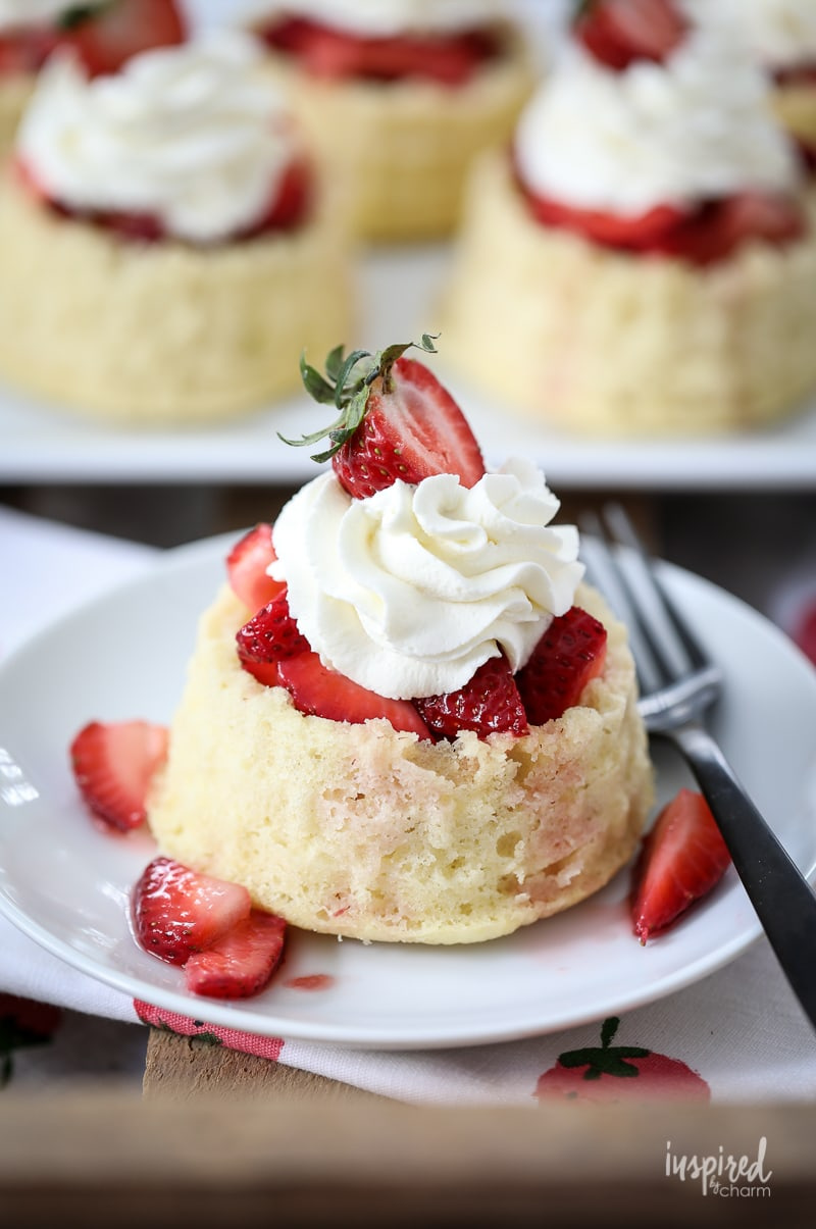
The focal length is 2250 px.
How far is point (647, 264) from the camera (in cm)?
55.9
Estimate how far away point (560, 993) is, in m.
0.355
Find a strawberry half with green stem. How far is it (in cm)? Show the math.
Pixel: (390, 420)
Opposite edges: (301, 371), (483, 472)
Apparent size = √((483 - 301)² + (472 - 371)²) = 208 px
True size ≈ 3.5 cm
Depth = focal length · true size / apparent size = 2250 · 3.5 / 208 = 37.9 cm
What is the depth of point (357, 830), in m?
0.366
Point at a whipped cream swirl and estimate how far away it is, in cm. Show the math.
Pixel: (426, 575)
Opposite edges: (276, 577), (579, 563)
Apparent size = √((579 - 276)² + (577 - 563)²) = 303 px
True size ≈ 5.0 cm
Depth = focal length · true size / apparent size = 2250 · 5.0 / 303 = 37.1 cm
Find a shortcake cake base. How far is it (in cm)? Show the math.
Pixel: (400, 805)
Opposite edges: (156, 786), (643, 820)
Apparent size = √((643 - 156)² + (820 - 786)²) = 488 px
True size ≈ 8.0 cm
Depth = focal length · true size / apparent size = 2250 · 8.0 / 488 = 36.9 cm
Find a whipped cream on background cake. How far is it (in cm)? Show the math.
Pixel: (163, 137)
Opposite edges: (21, 134), (294, 137)
Apparent size = √((294 - 21)² + (137 - 134)²) = 273 px
True size ≈ 6.9 cm
Depth = focal length · true size / apparent size = 2250 · 6.9 / 273 = 56.9 cm
